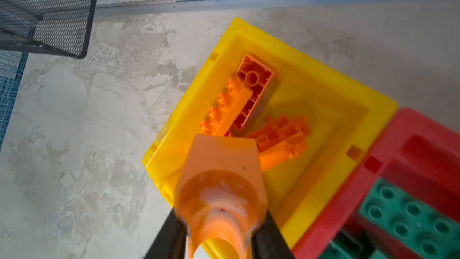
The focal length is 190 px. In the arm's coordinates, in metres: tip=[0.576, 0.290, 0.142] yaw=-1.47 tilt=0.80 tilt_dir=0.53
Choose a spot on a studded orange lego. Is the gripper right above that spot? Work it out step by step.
Studded orange lego: at (232, 98)
Where the gripper would land: (215, 211)
Error right in the picture ≈ -0.010 m, ignoring height (the point only appears right of the landing spot because of the viewpoint)
Error up in the picture ≈ 0.072 m
Picture right, in the arm's axes = (cos(yaw), sin(yaw)) = (cos(-1.47), sin(-1.47)) = (0.101, -0.995)
Picture up, in the arm's axes = (-sin(yaw), cos(yaw)) = (0.995, 0.101)
Move = error right · picture right + error up · picture up = -0.010 · (0.101, -0.995) + 0.072 · (0.995, 0.101) = (0.071, 0.017) m
New position = tip + move = (0.576, 0.290) + (0.071, 0.017) = (0.647, 0.307) m
Distance to move = √(0.071² + 0.017²) = 0.073 m
Lined up (within 0.02 m)? 0.073 ≥ 0.02, so no
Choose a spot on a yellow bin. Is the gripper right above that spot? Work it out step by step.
Yellow bin: at (346, 111)
Where the gripper would land: (215, 211)
Error right in the picture ≈ 0.073 m
Error up in the picture ≈ 0.053 m
Picture right, in the arm's axes = (cos(yaw), sin(yaw)) = (cos(-1.47), sin(-1.47)) = (0.101, -0.995)
Picture up, in the arm's axes = (-sin(yaw), cos(yaw)) = (0.995, 0.101)
Move = error right · picture right + error up · picture up = 0.073 · (0.101, -0.995) + 0.053 · (0.995, 0.101) = (0.060, -0.067) m
New position = tip + move = (0.576, 0.290) + (0.060, -0.067) = (0.636, 0.223) m
Distance to move = √(0.060² + (-0.067)²) = 0.090 m
Lined up (within 0.02 m)? 0.090 ≥ 0.02, so no
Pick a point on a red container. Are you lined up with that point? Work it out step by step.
Red container: at (429, 144)
Where the gripper would land: (215, 211)
Error right in the picture ≈ 0.106 m
Error up in the picture ≈ 0.032 m
Picture right, in the arm's axes = (cos(yaw), sin(yaw)) = (cos(-1.47), sin(-1.47)) = (0.101, -0.995)
Picture up, in the arm's axes = (-sin(yaw), cos(yaw)) = (0.995, 0.101)
Move = error right · picture right + error up · picture up = 0.106 · (0.101, -0.995) + 0.032 · (0.995, 0.101) = (0.043, -0.102) m
New position = tip + move = (0.576, 0.290) + (0.043, -0.102) = (0.619, 0.188) m
Distance to move = √(0.043² + (-0.102)²) = 0.111 m
Lined up (within 0.02 m)? 0.111 ≥ 0.02, so no
